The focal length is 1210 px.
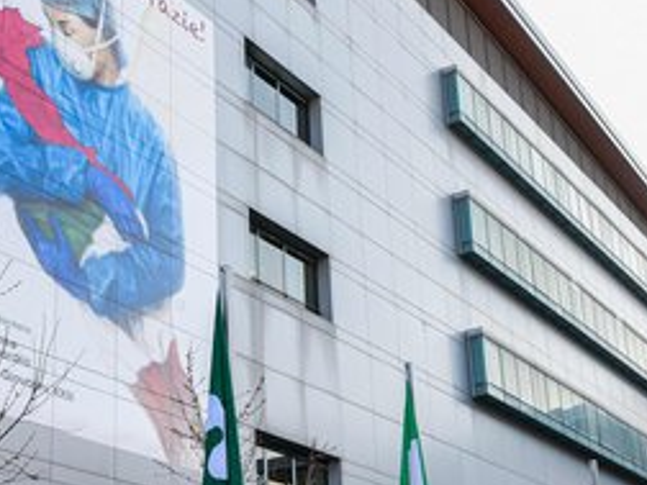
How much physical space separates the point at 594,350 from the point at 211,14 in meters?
20.7

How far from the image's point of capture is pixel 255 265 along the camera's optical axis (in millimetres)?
23377

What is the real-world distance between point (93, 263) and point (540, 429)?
718 inches

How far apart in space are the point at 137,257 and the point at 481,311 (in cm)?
1442

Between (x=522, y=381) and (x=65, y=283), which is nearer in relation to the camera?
(x=65, y=283)

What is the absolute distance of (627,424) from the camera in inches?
1619

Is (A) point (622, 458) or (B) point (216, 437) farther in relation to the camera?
(A) point (622, 458)

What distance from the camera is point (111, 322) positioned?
18.7 meters

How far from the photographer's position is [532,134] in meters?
40.0

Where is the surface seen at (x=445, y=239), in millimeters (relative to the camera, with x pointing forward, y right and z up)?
(31411, 3174, 58)

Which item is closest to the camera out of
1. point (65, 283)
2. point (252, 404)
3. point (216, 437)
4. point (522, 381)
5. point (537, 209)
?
point (216, 437)

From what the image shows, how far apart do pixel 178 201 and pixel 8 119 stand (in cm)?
389

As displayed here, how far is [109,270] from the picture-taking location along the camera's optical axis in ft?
62.0

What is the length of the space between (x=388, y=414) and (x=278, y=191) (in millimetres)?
5401

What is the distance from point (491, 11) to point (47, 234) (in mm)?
23543

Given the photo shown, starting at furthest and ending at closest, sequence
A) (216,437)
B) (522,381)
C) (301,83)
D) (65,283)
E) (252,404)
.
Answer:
(522,381) > (301,83) > (252,404) > (65,283) > (216,437)

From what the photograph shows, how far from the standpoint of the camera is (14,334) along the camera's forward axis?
1685 cm

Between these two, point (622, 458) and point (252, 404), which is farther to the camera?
point (622, 458)

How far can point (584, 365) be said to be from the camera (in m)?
39.0

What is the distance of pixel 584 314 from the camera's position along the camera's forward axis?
3943cm

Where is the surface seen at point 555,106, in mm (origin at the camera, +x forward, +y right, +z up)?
(43573, 8347, 4854)

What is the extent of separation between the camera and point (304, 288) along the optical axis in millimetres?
25427

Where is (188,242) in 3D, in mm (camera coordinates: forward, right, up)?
(21154, -2301, -23)
